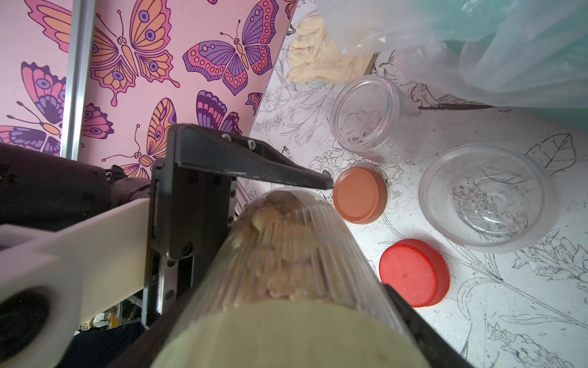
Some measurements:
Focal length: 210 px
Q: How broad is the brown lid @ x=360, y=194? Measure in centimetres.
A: ~8.2 centimetres
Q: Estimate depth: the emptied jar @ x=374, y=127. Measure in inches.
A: ~8.7 inches
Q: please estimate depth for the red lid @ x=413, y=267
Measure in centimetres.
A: ~23.8 centimetres
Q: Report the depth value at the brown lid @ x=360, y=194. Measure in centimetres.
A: ~31.2 centimetres
